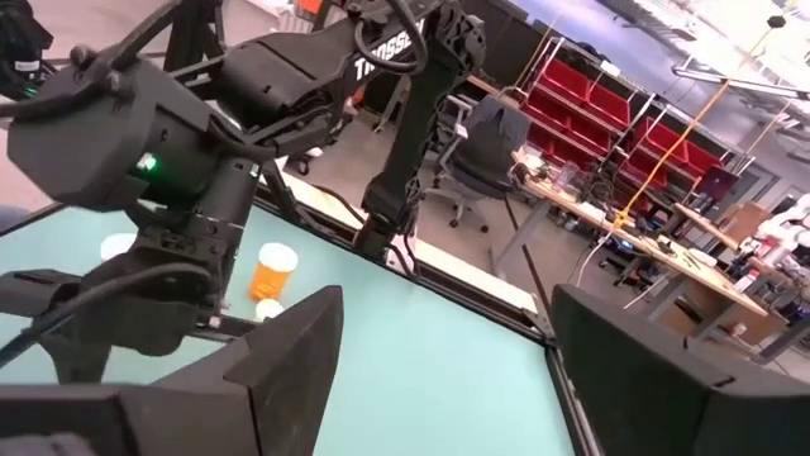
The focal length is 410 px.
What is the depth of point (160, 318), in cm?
20.6
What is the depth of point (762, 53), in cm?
409.7
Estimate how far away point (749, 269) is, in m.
2.744
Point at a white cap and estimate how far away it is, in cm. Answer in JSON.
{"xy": [276, 255], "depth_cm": 49.8}
